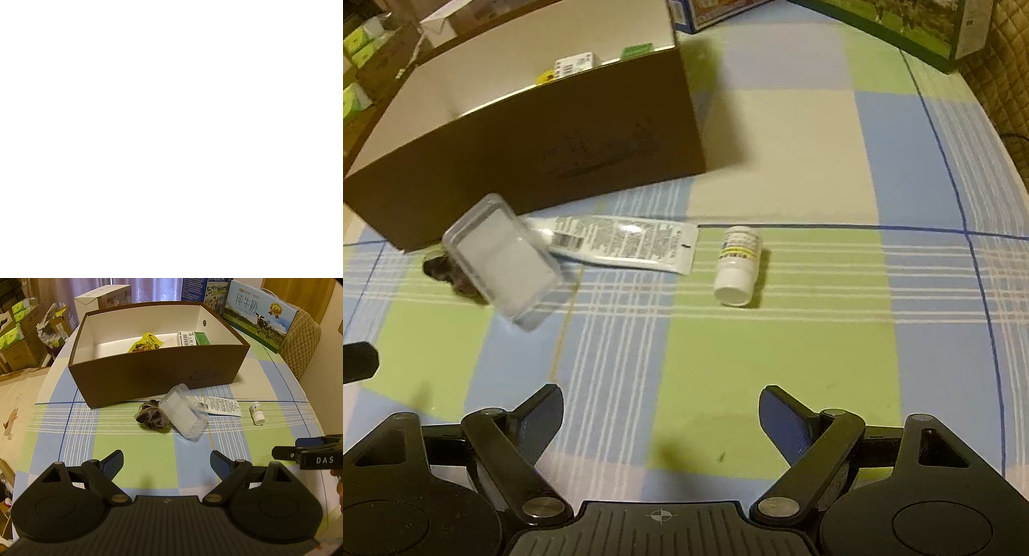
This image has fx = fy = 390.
In camera coordinates, the spot at pixel (427, 6) has a depth of 45.8 in.
The image puts the white printed sachet at (629, 242) at a depth of 11.6 in.
A string stretched from the small white bottle at (739, 266) to the brown open box at (533, 151) would measure 6.9 in.
The z-distance from the camera to the spot at pixel (715, 51) is 16.8 in.
Of the small white bottle at (739, 266) and the spot at pixel (517, 229), the more remote from the camera is the spot at pixel (517, 229).
In the real scene, the dark crumpled wrapper at (444, 268) and the white printed sachet at (629, 242) are separated by 5.8 in, point to point.
